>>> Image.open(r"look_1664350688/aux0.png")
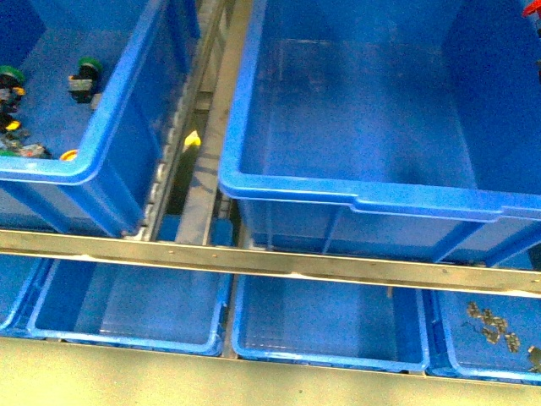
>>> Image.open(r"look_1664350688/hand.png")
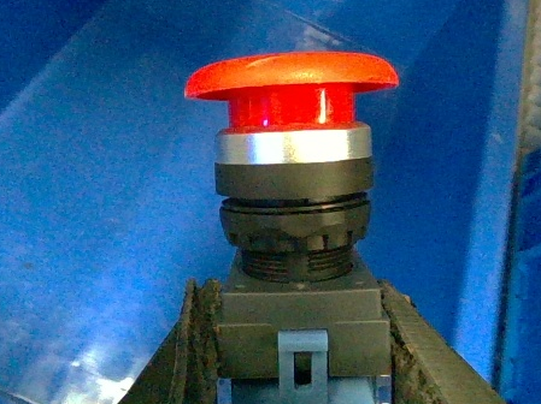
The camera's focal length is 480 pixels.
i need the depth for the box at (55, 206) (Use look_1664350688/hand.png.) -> 345 mm
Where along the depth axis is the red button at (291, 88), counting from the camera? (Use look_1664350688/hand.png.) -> 82 mm
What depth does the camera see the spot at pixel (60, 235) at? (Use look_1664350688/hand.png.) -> 335 mm
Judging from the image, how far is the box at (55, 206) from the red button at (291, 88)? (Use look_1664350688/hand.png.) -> 308 mm
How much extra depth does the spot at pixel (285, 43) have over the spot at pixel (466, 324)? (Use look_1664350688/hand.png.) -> 297 mm
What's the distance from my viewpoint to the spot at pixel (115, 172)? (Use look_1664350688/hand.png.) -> 371 mm
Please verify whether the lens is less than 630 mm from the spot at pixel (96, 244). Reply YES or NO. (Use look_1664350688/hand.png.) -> YES
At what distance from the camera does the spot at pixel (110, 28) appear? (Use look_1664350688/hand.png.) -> 445 mm
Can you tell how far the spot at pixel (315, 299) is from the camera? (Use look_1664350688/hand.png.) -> 83 mm
